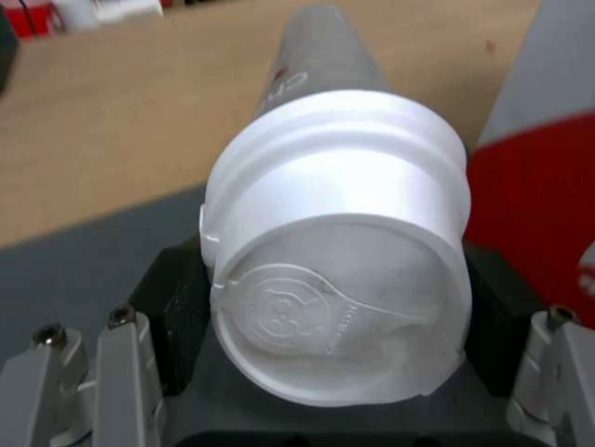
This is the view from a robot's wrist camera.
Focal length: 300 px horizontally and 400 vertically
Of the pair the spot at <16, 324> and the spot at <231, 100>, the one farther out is the spot at <231, 100>.
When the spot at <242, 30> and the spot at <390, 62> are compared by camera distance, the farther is the spot at <242, 30>.
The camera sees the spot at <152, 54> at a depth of 0.313 m.
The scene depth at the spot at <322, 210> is 0.080 m.
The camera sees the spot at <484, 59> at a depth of 0.291 m.
